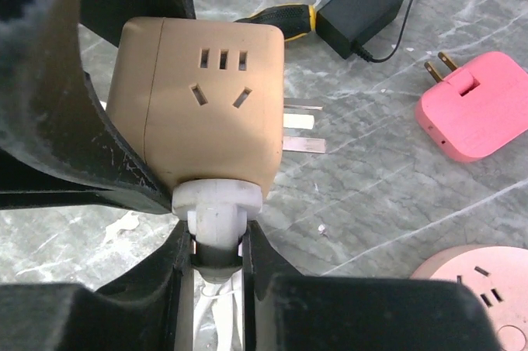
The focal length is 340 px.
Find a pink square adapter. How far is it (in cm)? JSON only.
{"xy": [484, 104], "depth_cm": 21.4}
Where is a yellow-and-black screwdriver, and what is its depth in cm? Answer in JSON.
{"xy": [292, 17], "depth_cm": 23.8}
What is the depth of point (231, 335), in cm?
23.5
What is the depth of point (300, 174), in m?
0.24
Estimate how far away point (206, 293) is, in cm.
24.3
